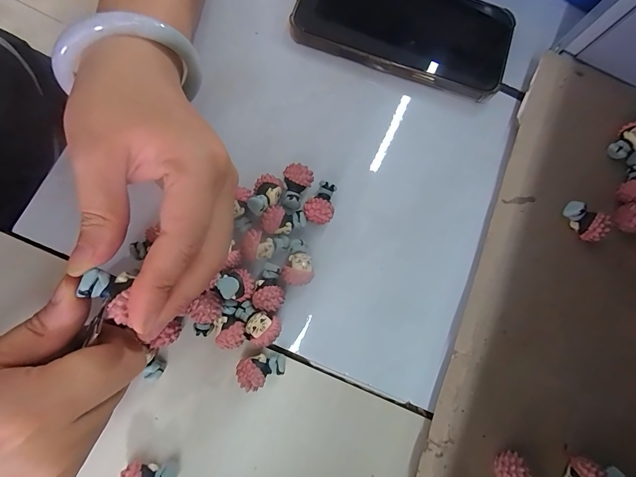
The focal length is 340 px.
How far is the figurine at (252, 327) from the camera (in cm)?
20.7
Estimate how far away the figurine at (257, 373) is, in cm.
20.4
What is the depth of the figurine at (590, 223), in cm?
22.3
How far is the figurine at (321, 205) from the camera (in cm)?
22.6
